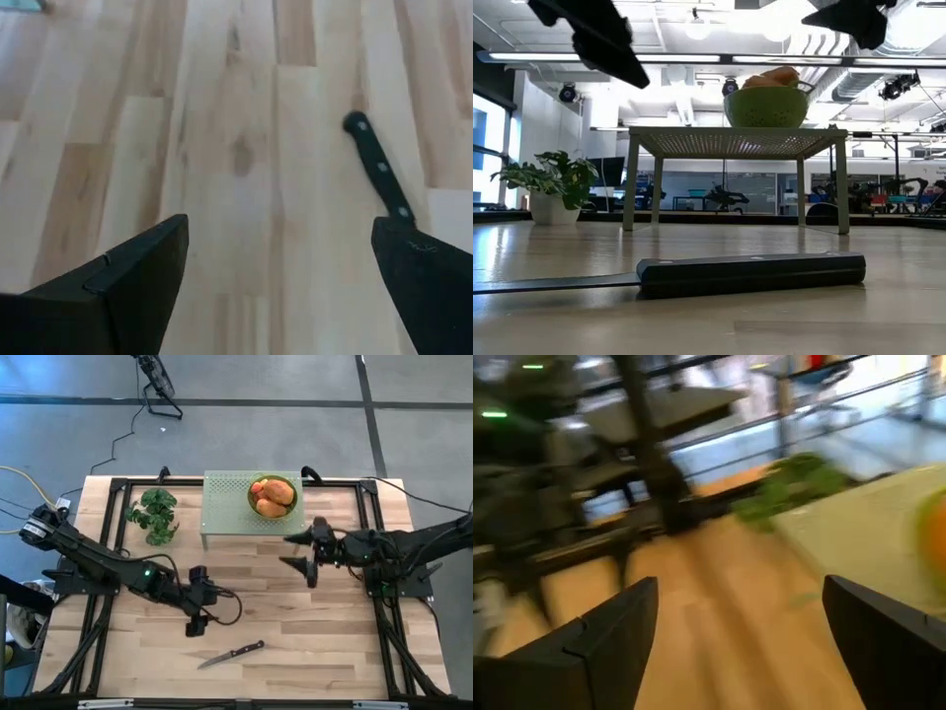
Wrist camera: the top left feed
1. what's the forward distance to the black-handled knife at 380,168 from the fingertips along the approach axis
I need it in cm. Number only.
15
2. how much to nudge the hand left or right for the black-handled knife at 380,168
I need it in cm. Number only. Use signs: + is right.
9
